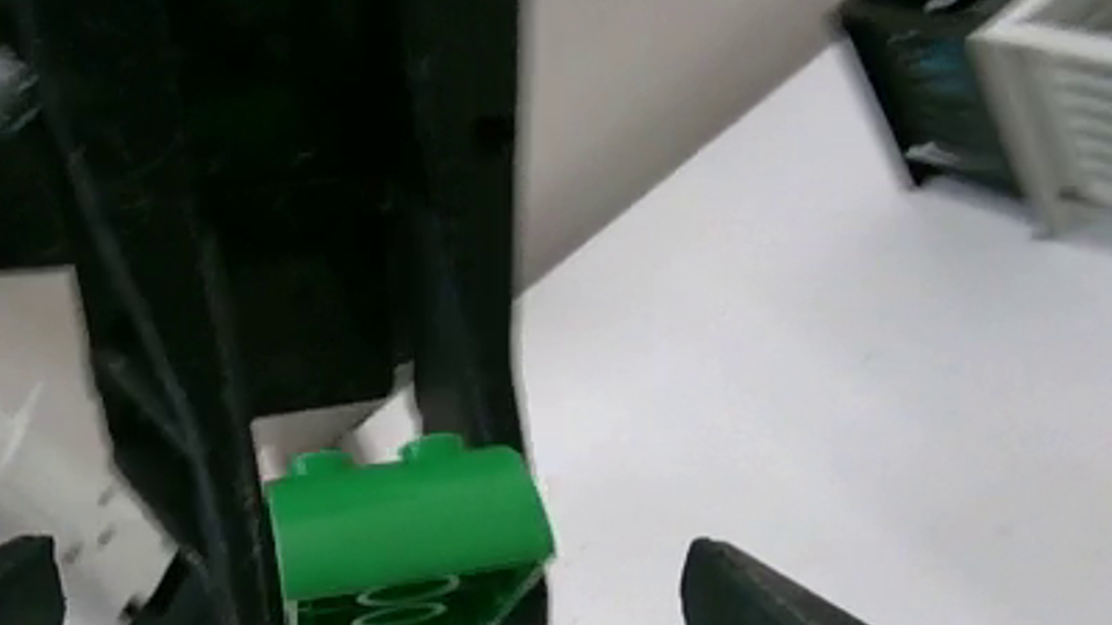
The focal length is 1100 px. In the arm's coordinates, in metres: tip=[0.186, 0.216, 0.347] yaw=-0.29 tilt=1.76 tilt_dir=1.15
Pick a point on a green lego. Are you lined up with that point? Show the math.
Green lego: at (421, 548)
Where the gripper would land if it went straight down: (367, 562)
Offset right in the picture ≈ 0.008 m
Offset up in the picture ≈ -0.002 m
Picture right, in the arm's axes = (cos(yaw), sin(yaw)) = (cos(-0.29), sin(-0.29)) = (0.958, -0.286)
Picture up, in the arm's axes = (-sin(yaw), cos(yaw)) = (0.286, 0.958)
Move = offset right × picture right + offset up × picture up = 0.008 × (0.958, -0.286) + (-0.002) × (0.286, 0.958) = (0.007, -0.004) m
Target = tip + move = (0.186, 0.216) + (0.007, -0.004) = (0.193, 0.212) m
Distance to move = √(0.007² + (-0.004)²) = 0.008 m
Lined up (within 0.02 m)? 0.008 < 0.02, so yes
